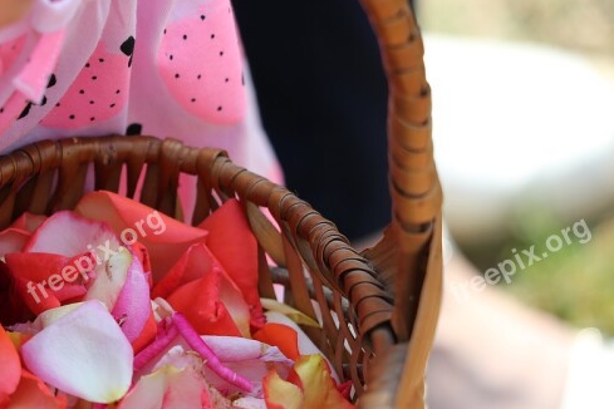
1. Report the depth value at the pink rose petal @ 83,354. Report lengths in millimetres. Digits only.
563
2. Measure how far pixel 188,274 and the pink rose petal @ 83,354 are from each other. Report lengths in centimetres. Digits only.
8.3
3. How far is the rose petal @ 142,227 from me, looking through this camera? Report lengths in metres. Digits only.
0.628
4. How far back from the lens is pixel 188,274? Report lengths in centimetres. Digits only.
63.1
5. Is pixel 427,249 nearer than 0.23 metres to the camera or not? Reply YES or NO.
NO
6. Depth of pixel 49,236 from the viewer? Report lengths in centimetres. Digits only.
62.2
